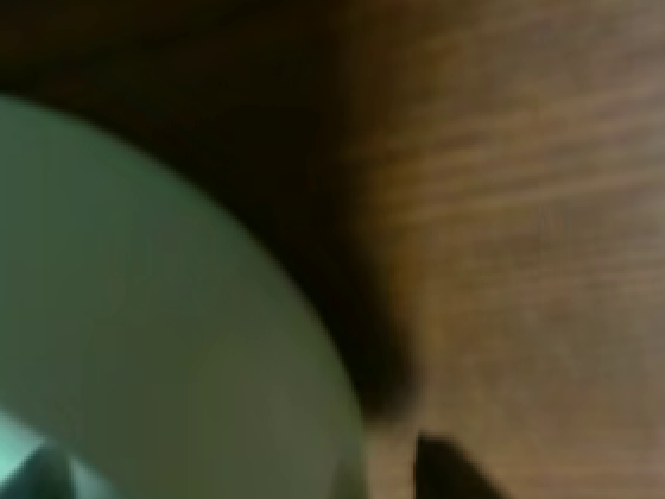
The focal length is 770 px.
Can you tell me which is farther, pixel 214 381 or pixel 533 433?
pixel 533 433

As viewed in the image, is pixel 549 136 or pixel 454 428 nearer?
pixel 549 136

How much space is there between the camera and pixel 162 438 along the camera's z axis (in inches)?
2.67

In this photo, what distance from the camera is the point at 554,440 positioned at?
103 mm

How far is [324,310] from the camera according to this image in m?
0.099

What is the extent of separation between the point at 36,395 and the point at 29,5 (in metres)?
0.045

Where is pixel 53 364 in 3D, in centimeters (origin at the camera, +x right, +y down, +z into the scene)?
(-2.4, 1.0, 6.4)

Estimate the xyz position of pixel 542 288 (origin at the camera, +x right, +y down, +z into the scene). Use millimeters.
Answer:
(23, 4, 90)

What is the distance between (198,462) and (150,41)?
4.4 cm

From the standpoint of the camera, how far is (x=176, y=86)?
0.276 ft

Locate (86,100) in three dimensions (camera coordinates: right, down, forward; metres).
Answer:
(-0.029, -0.018, 0.088)

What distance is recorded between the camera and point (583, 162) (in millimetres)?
80

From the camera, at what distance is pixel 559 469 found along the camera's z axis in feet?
0.347

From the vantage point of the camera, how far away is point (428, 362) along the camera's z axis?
3.94 inches

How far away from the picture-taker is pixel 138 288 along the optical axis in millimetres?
74

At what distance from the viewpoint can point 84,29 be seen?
0.082 metres

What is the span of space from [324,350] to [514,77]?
0.133 feet

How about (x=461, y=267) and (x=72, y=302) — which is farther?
(x=461, y=267)
